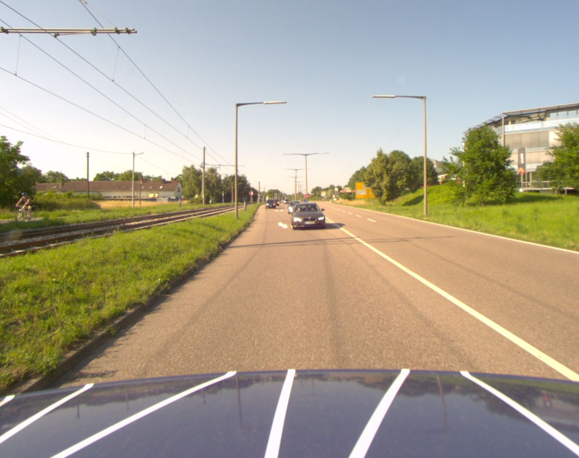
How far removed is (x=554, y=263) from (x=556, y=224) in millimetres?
8245

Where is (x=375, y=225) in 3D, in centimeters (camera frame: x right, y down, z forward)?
(504, -22, 1961)

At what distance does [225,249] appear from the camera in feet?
40.5

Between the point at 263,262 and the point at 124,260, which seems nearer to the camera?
the point at 124,260

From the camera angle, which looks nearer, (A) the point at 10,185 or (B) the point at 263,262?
(B) the point at 263,262

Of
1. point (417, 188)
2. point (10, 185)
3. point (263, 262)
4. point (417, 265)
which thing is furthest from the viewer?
point (417, 188)

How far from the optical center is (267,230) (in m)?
20.0

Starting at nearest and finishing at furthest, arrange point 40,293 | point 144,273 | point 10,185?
point 40,293, point 144,273, point 10,185

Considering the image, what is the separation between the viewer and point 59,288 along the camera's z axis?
5.08m

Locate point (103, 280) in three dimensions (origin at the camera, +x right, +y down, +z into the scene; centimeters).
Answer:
(-320, 86, 593)

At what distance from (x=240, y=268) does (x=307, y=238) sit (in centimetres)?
612

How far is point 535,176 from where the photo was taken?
191 ft

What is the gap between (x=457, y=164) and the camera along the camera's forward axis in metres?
41.3

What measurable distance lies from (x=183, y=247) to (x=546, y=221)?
53.8 ft

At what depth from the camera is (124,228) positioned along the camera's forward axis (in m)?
15.3

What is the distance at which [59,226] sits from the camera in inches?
659

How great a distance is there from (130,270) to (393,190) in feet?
178

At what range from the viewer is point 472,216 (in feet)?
68.4

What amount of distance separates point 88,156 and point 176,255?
186ft

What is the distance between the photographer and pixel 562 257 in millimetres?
8511

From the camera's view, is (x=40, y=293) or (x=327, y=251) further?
(x=327, y=251)

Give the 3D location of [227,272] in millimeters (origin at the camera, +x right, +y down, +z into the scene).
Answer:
(-1506, 1041, 8399)

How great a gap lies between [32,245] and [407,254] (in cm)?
1133
